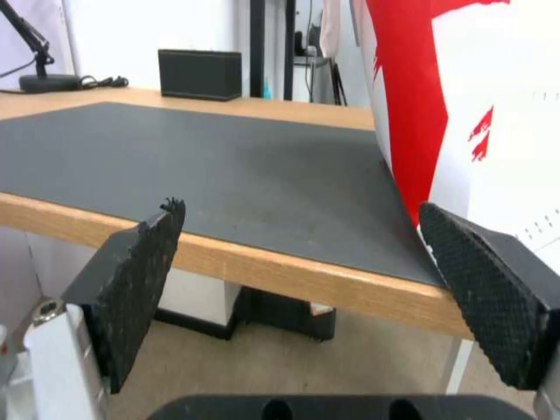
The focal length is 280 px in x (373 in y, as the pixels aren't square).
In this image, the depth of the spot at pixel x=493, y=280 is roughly 3.4 inches.
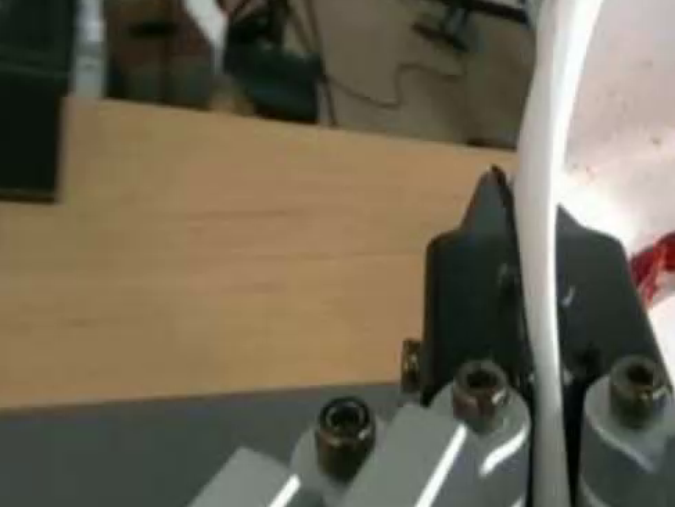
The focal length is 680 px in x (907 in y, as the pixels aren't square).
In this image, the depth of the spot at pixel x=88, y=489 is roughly 17.2 inches.
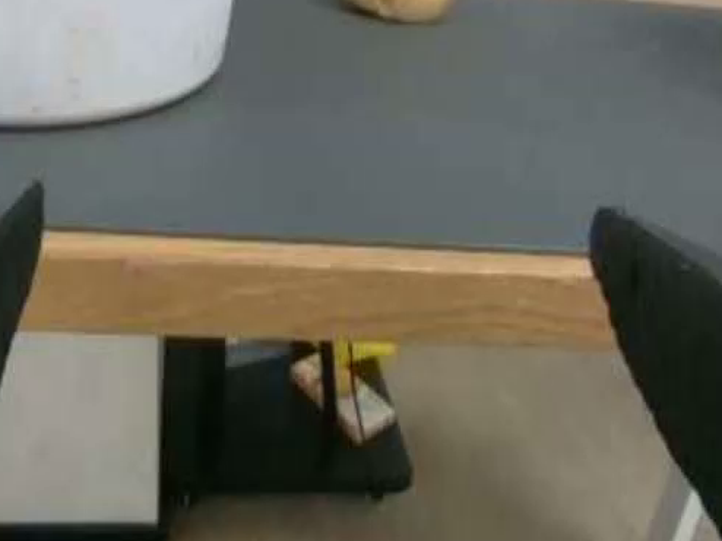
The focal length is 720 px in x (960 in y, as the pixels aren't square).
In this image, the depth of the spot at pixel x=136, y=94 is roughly 12.1 inches.
